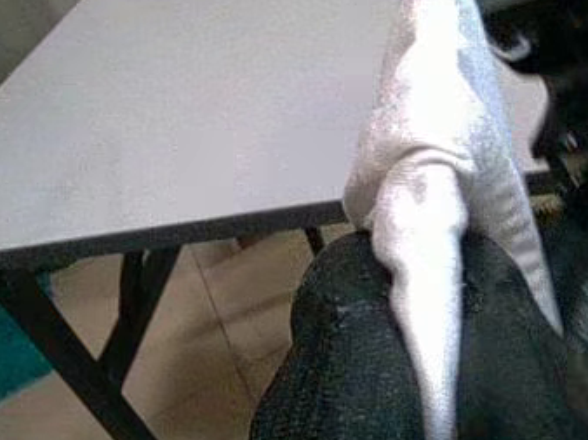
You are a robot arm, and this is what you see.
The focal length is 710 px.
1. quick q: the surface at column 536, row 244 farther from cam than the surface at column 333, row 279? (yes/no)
Yes
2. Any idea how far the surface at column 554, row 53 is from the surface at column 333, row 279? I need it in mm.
151 millimeters
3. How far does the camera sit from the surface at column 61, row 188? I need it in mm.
481 millimeters
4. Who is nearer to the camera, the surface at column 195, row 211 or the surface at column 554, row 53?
The surface at column 554, row 53
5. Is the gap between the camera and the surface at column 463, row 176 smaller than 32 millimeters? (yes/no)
No
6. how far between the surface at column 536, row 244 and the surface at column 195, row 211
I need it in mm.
323 millimeters
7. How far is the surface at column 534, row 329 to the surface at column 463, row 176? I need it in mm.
22 millimeters
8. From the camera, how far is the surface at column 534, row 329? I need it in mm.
64 millimeters
